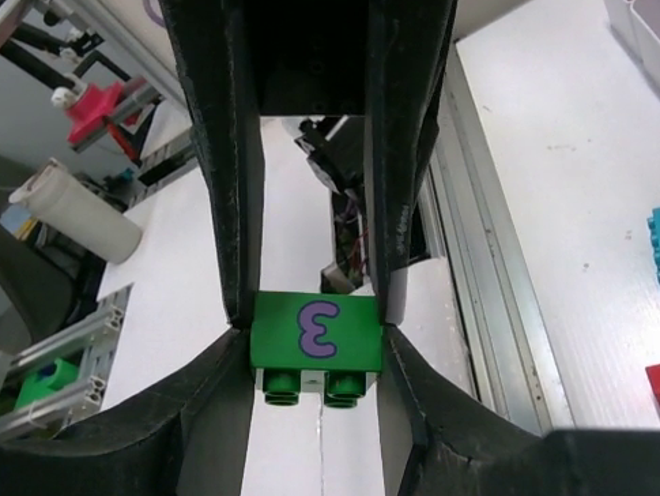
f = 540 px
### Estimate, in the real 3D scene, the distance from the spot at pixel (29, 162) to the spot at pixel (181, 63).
294.9 cm

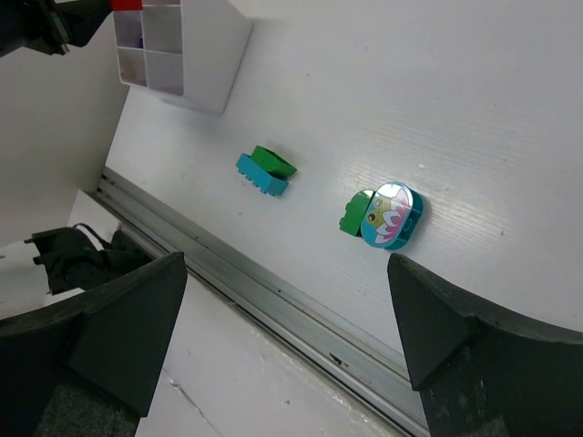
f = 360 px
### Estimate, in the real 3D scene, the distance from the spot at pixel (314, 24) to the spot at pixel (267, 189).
21.9 cm

